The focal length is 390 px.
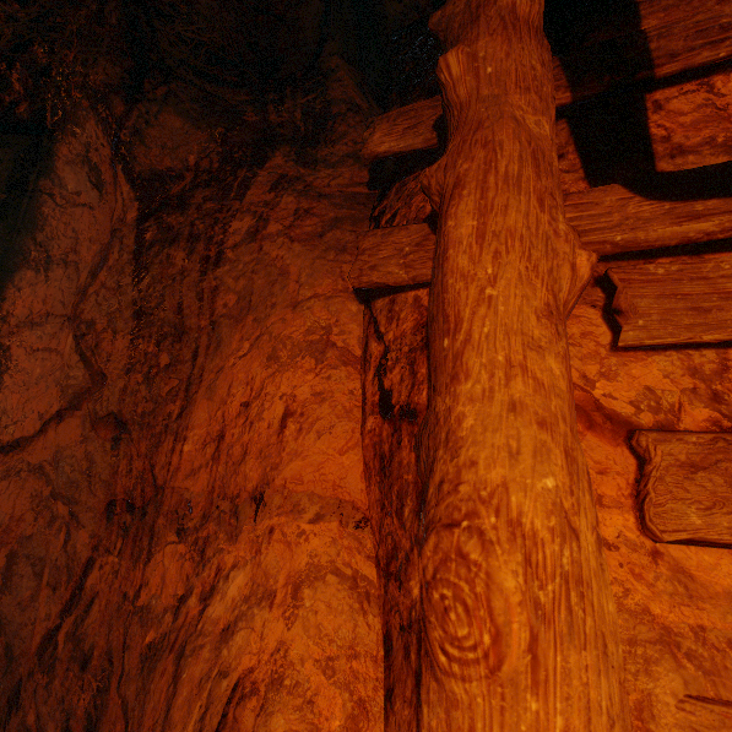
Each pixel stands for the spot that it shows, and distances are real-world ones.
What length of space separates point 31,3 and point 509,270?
3.35 metres

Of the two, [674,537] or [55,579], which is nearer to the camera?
[674,537]

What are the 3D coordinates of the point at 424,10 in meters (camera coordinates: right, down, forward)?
(0.39, -2.36, 2.65)

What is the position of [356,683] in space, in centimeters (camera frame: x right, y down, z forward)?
(-3, 86, 105)

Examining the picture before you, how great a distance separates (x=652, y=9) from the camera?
1.51 metres

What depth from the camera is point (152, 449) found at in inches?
79.7

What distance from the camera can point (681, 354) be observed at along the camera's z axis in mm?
1143

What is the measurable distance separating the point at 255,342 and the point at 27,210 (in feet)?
8.71

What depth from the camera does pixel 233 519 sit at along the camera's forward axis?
5.10ft

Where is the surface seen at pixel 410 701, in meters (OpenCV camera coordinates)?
(0.11, 0.85, 0.98)

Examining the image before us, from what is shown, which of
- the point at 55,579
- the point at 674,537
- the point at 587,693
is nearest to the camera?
the point at 587,693

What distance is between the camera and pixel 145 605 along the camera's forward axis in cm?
166

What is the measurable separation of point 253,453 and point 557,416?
121 centimetres

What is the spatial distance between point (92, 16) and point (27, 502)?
10.0ft

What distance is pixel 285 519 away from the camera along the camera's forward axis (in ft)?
4.50

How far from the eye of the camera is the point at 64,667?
1.86 metres

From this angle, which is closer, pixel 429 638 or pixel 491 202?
pixel 429 638

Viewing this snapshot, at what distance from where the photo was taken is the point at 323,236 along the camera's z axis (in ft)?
6.85

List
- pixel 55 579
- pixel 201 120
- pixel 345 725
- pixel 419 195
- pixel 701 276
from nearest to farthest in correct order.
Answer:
1. pixel 345 725
2. pixel 701 276
3. pixel 419 195
4. pixel 55 579
5. pixel 201 120

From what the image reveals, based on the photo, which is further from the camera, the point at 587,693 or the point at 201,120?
the point at 201,120

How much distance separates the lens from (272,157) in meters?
2.62

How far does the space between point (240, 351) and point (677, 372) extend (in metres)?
1.70

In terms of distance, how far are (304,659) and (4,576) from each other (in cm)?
244
